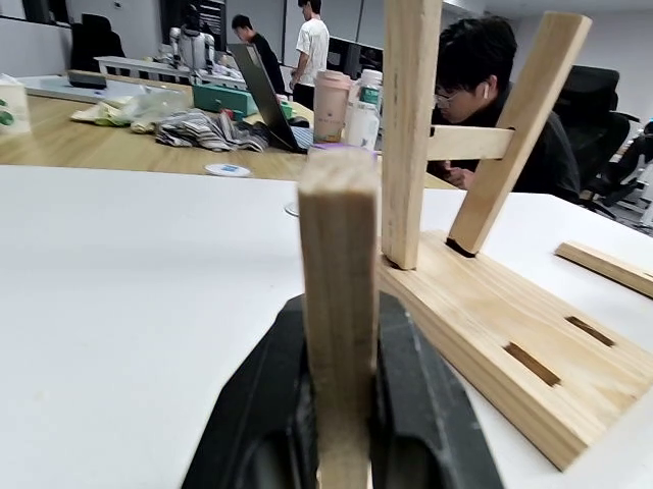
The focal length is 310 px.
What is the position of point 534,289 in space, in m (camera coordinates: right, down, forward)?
(0.185, 0.020, 0.291)

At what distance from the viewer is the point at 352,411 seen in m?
0.066

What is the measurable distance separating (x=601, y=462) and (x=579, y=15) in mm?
307

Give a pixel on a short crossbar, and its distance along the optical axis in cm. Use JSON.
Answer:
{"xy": [339, 296], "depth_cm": 5.6}

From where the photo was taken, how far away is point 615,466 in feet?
0.578

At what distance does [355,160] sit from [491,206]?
28.2 cm

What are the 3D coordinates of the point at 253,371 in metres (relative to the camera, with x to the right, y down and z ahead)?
(-0.017, 0.021, 0.062)

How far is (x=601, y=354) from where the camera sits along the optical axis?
225mm

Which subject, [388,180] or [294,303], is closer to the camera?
[294,303]

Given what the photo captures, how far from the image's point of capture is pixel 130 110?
0.756m

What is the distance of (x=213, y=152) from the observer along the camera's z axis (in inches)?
26.66

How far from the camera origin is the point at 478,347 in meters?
0.210

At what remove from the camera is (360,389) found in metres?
0.064

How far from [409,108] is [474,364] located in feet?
0.581

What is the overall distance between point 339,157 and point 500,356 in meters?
0.199

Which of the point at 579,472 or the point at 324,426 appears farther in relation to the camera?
the point at 579,472

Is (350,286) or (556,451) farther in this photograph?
(556,451)

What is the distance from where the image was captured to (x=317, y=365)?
2.43 inches
